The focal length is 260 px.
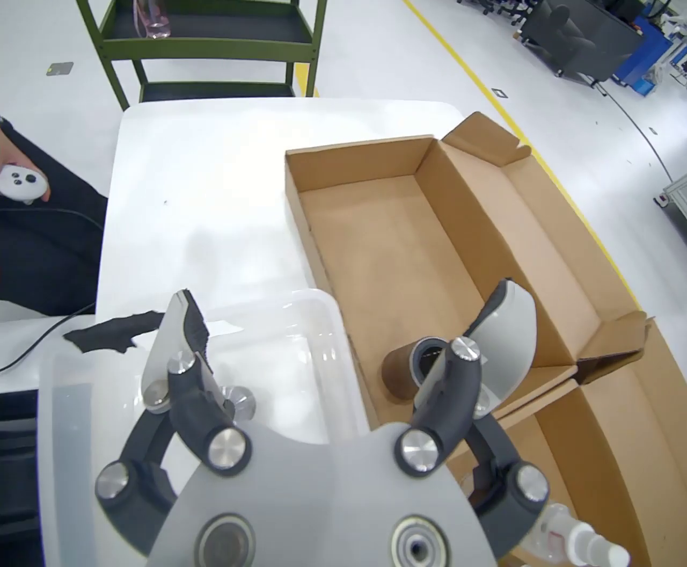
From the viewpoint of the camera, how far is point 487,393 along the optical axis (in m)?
0.084

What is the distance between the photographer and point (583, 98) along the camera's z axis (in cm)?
219.5

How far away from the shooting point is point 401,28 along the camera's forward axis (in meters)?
2.099

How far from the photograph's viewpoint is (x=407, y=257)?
0.334 meters

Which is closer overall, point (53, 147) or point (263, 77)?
point (53, 147)

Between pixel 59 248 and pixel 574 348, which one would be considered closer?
pixel 574 348

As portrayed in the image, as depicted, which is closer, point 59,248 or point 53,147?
point 59,248

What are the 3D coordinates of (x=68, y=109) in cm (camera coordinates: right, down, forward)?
(-133.8, -82.5, 119.1)

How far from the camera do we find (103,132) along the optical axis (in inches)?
45.59

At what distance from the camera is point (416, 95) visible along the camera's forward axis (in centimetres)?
163.3

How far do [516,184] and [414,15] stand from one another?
302.1 centimetres

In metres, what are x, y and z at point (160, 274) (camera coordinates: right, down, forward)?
(-0.192, 0.003, 0.282)

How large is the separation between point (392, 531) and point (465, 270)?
34.1 cm

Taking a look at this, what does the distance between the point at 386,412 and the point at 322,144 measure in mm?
384

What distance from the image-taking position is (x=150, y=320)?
16.6 centimetres

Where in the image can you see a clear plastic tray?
(300,295)

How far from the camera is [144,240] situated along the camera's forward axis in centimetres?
29.6

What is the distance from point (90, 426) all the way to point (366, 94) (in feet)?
6.118
